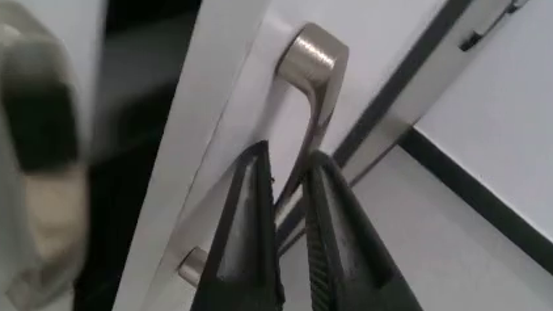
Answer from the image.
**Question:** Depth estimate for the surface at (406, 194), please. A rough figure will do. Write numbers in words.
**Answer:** Ninety-seven centimetres

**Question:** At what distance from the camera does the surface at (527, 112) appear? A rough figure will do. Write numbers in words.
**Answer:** Eighty-four centimetres

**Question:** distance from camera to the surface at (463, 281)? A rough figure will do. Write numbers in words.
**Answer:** Eighty-eight centimetres

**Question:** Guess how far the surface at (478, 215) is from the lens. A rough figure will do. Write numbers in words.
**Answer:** Ninety-seven centimetres

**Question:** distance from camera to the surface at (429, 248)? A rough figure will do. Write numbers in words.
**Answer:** Ninety-one centimetres

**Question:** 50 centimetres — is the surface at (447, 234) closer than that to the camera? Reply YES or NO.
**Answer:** NO

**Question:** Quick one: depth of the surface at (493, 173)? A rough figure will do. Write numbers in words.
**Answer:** Ninety-three centimetres

